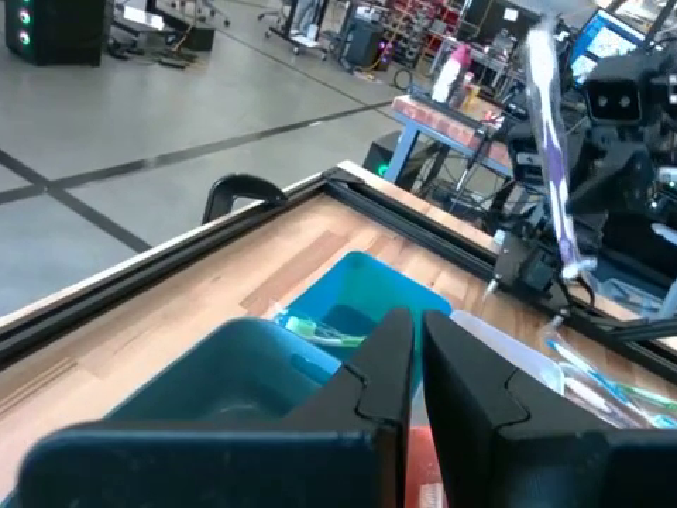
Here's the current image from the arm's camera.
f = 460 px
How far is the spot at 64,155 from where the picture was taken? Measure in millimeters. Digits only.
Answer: 2289
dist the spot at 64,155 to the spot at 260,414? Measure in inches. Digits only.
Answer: 93.3
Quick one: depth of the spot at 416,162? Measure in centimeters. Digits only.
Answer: 230.3
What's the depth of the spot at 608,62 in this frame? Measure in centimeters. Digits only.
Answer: 37.6
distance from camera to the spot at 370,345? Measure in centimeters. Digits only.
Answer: 8.5
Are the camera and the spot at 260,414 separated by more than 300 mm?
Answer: Yep.
